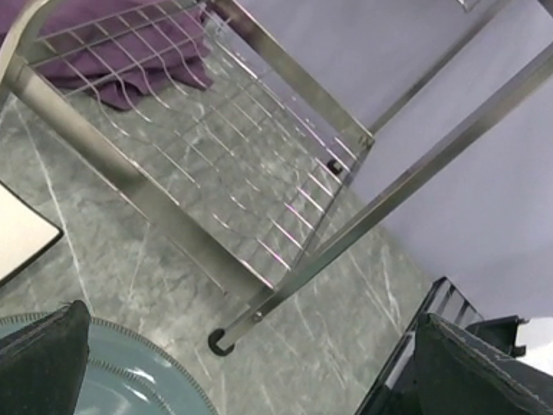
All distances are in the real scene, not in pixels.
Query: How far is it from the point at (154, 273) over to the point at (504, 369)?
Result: Somewhere around 405 mm.
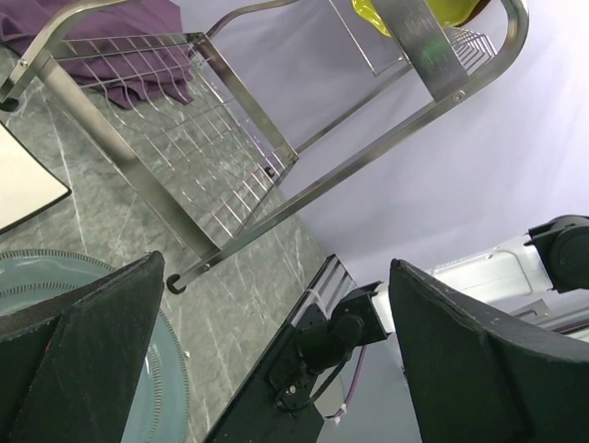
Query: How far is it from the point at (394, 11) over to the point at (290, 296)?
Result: Somewhere around 450 mm.
